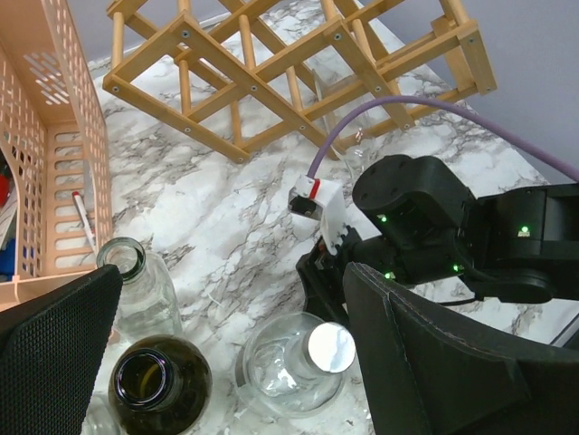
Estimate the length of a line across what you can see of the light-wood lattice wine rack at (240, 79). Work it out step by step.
Real size ≈ 46.1 cm
Opposite edges: (104, 81), (494, 81)
Apparent size = 494 − 104 = 390 px
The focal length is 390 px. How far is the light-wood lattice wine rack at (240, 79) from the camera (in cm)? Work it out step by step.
Distance = focal length × real size ÷ apparent size = 390 × 46.1 ÷ 390 = 46.1 cm
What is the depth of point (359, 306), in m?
0.133
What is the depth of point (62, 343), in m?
0.102
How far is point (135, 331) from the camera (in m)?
0.309
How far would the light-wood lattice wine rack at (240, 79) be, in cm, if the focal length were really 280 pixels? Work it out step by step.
Distance = focal length × real size ÷ apparent size = 280 × 46.1 ÷ 390 = 33.1 cm
